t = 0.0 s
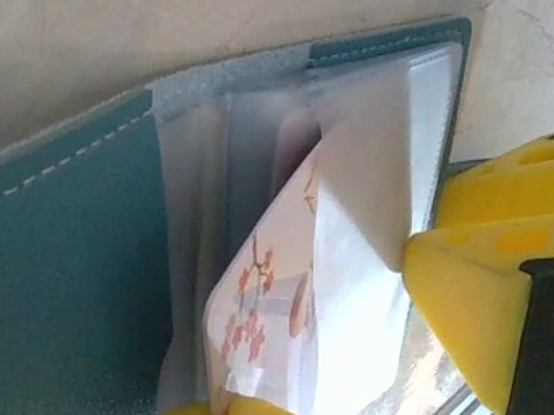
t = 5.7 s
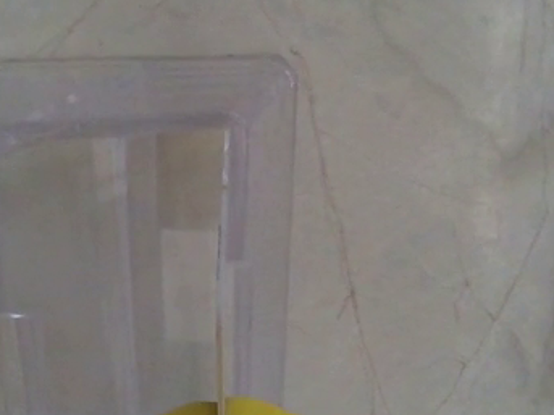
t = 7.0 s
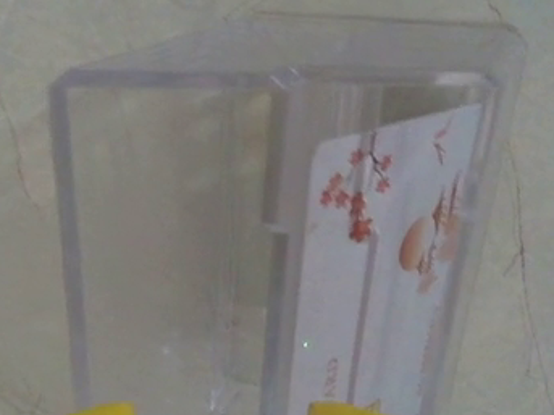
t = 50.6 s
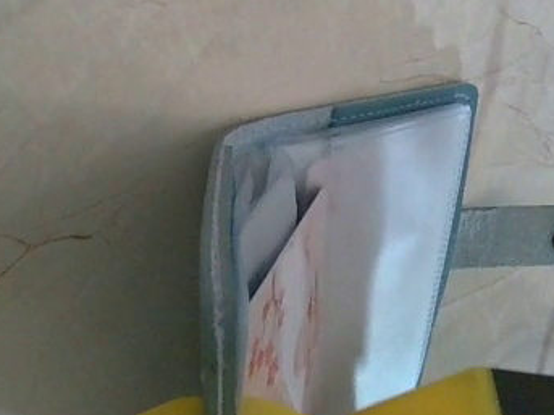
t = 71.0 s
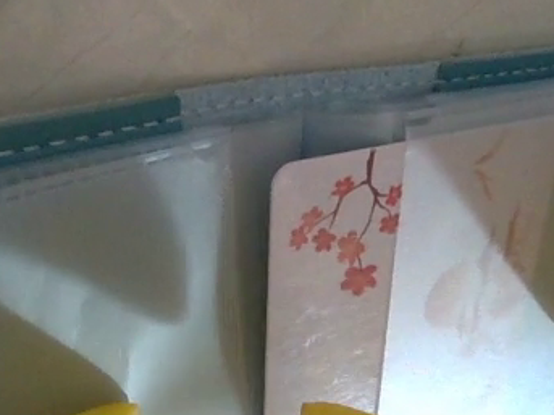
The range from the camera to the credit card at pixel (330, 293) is 3.8 inches.
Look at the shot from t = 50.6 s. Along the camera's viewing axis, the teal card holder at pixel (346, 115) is 5.9 inches out.
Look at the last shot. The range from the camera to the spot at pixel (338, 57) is 3.7 inches.
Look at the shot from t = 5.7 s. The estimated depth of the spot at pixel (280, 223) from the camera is 5.8 inches.
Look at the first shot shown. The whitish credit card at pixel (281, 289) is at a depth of 4.4 inches.
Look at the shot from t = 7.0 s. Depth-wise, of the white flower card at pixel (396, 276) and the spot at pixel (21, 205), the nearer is the white flower card at pixel (396, 276).
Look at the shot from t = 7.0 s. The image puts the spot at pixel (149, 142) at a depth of 6.1 inches.
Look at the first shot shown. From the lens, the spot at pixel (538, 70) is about 8.1 inches away.
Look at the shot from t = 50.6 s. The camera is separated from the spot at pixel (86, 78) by 4.0 inches.
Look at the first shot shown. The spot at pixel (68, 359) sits 3.6 inches from the camera.
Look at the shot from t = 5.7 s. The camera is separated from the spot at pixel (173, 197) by 5.4 inches.
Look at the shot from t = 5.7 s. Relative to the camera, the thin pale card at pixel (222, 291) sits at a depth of 5.8 inches.
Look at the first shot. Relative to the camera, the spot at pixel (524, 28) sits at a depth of 7.4 inches.
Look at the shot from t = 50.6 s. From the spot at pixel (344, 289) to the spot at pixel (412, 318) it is 1.4 inches.
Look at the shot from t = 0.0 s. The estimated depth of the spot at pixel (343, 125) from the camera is 4.7 inches.
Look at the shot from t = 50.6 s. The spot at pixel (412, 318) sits 7.8 inches from the camera.
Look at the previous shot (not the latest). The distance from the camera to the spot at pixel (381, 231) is 6.8 inches.
